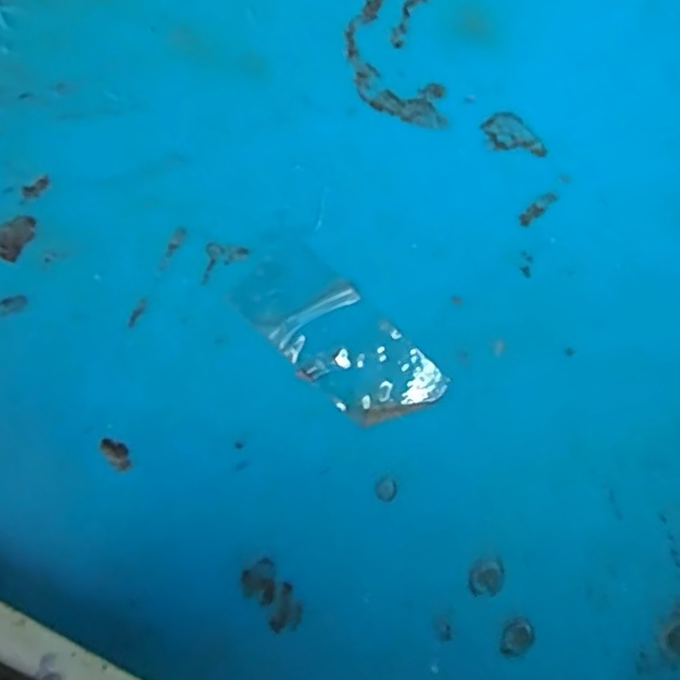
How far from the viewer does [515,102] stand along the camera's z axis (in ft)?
0.30

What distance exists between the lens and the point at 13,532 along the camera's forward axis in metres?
0.08

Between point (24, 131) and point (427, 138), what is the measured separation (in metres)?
0.05

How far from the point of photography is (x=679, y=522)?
8.0 cm

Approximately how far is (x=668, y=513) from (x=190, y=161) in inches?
2.95

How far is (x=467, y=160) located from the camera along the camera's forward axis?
0.302 ft

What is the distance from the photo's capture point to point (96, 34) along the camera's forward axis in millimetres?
94

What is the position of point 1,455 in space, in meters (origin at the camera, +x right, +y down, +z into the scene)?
(-0.040, 0.014, 0.080)

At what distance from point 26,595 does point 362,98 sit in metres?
0.07

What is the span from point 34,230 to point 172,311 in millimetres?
21

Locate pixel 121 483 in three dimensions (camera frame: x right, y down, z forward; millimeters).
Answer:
(-26, 17, 80)

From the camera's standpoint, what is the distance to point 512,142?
0.09 metres

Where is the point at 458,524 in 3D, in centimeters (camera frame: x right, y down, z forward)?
(1.4, 2.2, 8.0)

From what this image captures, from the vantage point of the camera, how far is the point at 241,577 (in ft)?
0.26

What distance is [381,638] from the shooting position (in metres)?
0.08

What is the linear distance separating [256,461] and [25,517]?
27mm

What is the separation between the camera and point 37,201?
0.288ft

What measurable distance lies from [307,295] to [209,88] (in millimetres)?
33
